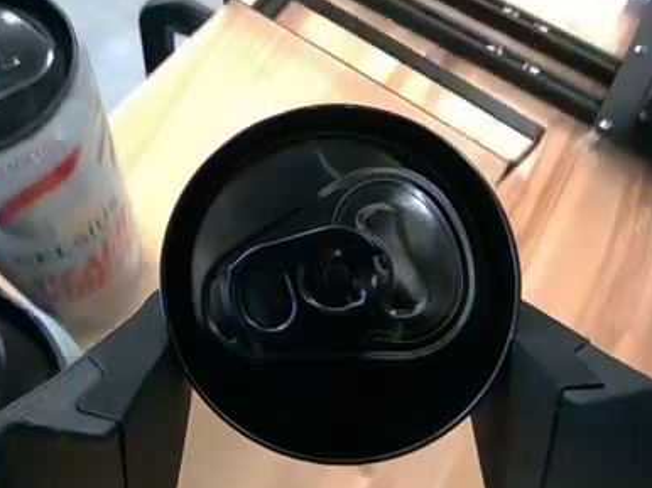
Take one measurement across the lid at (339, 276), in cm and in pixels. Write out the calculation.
True size ≈ 5.6 cm
Edges: (289, 114), (394, 455)
Size in pixels = √((394 - 289)² + (455 - 114)²) = 357 px
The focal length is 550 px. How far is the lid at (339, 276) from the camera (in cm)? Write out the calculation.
Distance from the camera = focal length × true size / size in pixels = 550 × 5.6 / 357 = 8.6 cm
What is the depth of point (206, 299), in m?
0.091
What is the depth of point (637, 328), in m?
0.430
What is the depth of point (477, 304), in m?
0.084
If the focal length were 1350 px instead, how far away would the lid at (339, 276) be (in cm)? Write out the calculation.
Distance from the camera = focal length × true size / size in pixels = 1350 × 5.6 / 357 = 21.2 cm
